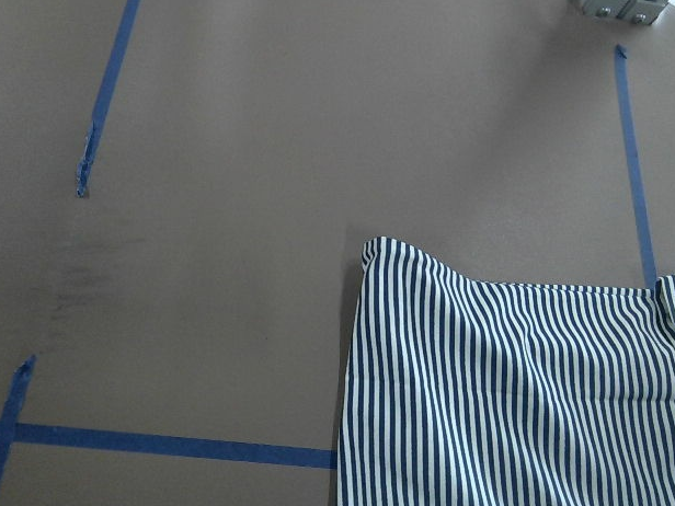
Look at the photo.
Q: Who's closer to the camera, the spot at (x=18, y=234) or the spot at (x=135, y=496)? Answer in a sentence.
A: In the depth comparison of the spot at (x=18, y=234) and the spot at (x=135, y=496), the closer one is the spot at (x=135, y=496).
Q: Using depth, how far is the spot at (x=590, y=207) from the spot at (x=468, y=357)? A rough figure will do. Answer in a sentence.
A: Between the spot at (x=590, y=207) and the spot at (x=468, y=357), the distance is 15 cm.
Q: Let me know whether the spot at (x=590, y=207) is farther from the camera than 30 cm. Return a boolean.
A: true
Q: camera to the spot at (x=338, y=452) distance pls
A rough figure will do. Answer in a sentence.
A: The distance from the camera to the spot at (x=338, y=452) is 29 cm.
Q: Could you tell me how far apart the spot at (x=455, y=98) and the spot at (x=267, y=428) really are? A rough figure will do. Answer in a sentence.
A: The distance separating the spot at (x=455, y=98) and the spot at (x=267, y=428) is roughly 28 cm.
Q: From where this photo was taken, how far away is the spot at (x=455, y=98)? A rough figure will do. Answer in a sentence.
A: The camera sees the spot at (x=455, y=98) at a depth of 39 cm.
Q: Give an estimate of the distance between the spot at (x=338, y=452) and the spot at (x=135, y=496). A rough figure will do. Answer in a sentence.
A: A string stretched from the spot at (x=338, y=452) to the spot at (x=135, y=496) would measure 11 cm.
